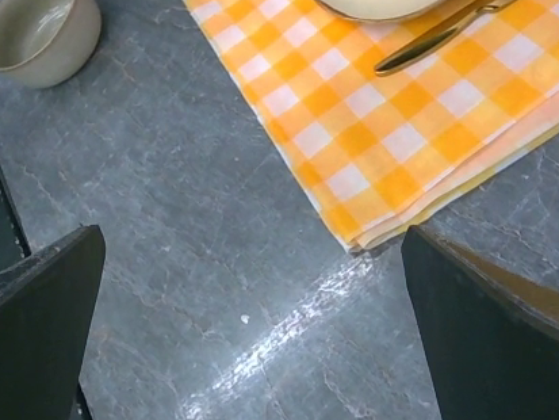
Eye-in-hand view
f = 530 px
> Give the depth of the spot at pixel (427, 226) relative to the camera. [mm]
374 millimeters.
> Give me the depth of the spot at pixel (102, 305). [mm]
460 millimeters.
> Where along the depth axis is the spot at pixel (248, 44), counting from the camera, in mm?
488 millimeters.
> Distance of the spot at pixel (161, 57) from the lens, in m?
0.537 meters.
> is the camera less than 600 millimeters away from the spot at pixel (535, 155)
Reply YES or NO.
YES.
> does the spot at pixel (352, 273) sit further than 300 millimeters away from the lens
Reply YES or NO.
YES.
